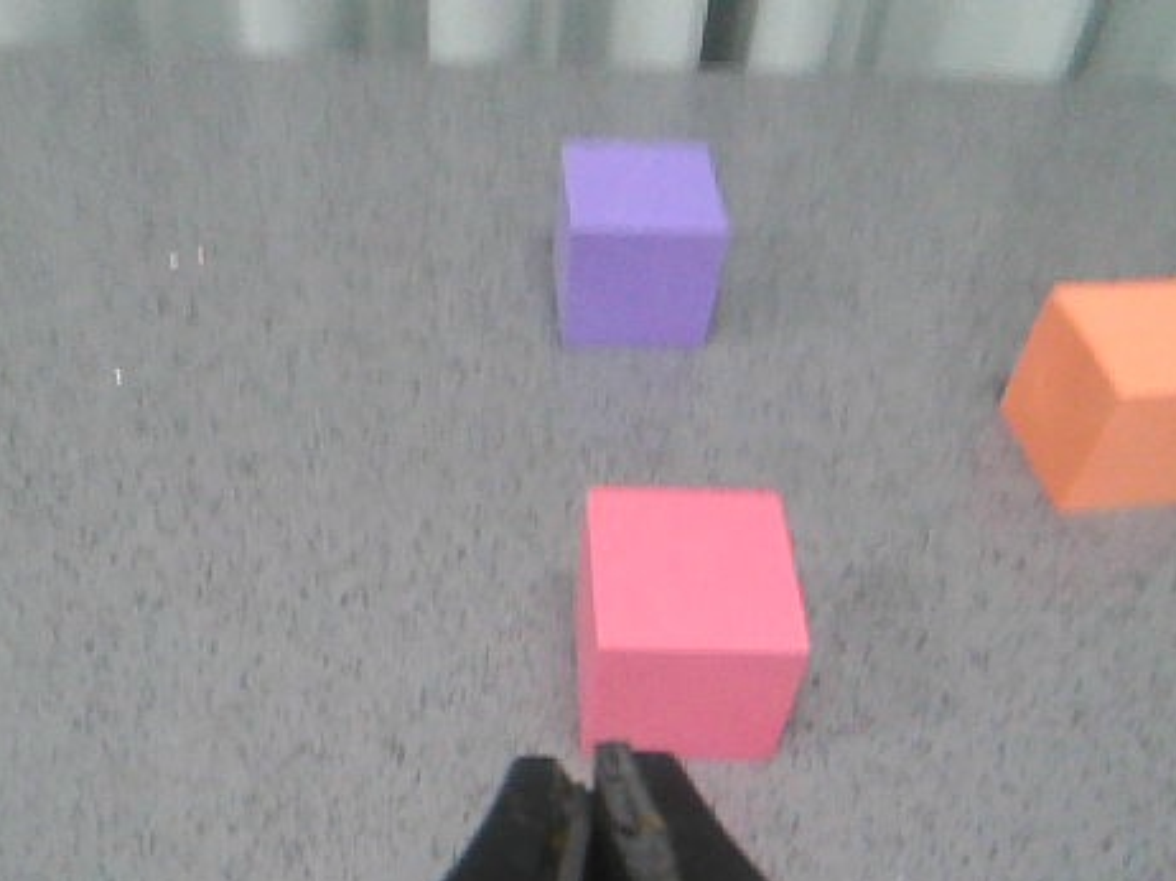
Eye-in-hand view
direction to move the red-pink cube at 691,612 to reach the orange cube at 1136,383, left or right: right
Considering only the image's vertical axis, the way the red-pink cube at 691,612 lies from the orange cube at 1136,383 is down.
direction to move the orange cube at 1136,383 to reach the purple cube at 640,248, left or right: left
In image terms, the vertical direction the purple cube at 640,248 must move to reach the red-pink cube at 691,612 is down.
